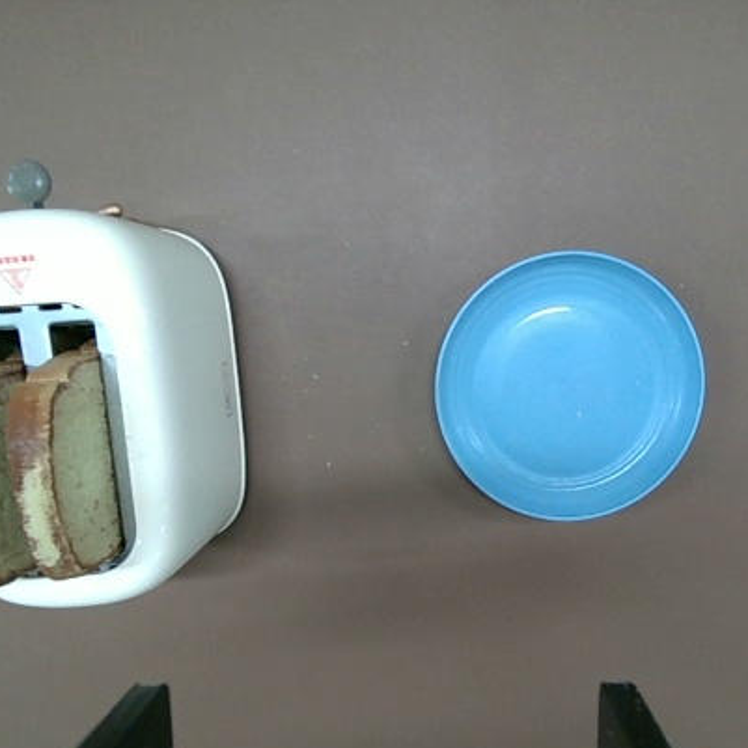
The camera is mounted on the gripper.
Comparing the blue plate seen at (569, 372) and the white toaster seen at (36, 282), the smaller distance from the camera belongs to the white toaster.
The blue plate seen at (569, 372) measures 19.7 cm across.
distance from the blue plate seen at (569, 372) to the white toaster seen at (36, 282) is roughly 35.6 cm
